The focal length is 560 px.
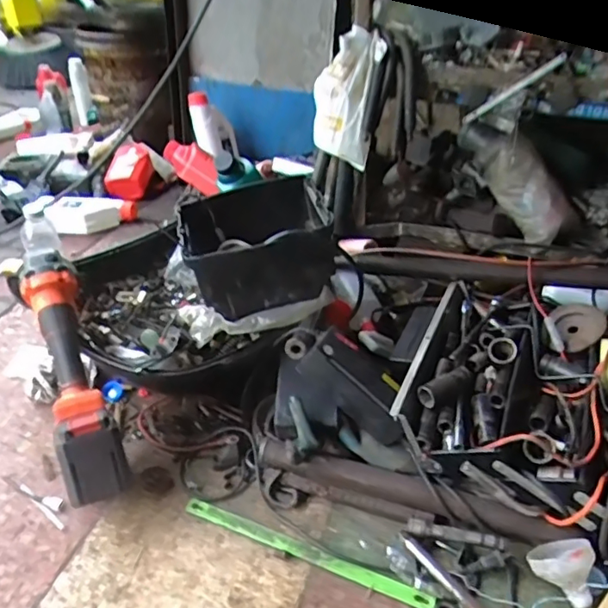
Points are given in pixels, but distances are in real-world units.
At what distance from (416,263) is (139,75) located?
3.707 ft

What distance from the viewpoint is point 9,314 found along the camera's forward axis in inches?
42.98

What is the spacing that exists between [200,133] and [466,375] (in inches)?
38.90

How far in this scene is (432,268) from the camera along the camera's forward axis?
1027 mm

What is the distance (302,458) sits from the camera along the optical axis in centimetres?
76.6

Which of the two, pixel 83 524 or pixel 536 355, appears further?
pixel 536 355

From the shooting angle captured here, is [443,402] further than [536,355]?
No

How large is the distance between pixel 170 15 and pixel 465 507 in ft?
4.218

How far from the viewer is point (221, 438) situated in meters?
0.834

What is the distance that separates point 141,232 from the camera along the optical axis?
4.618ft

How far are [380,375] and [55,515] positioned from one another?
0.477m

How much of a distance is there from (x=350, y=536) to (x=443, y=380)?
9.56 inches

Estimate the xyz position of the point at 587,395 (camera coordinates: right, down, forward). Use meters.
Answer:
(0.406, 0.131, 0.796)

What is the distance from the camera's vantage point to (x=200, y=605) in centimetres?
64.5

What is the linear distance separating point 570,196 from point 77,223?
1.146 meters

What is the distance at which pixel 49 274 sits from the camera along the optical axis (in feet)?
2.615

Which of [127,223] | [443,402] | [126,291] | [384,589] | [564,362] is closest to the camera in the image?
[384,589]

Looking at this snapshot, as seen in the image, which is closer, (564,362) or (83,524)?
(83,524)

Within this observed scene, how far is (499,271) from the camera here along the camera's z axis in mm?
1002

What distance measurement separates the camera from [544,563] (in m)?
0.650

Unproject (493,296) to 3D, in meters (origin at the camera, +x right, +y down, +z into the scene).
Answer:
(0.349, -0.014, 1.028)

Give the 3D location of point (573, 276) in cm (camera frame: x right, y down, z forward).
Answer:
(46.4, -4.8, 96.0)

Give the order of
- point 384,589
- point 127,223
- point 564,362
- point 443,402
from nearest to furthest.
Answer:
point 384,589 < point 443,402 < point 564,362 < point 127,223
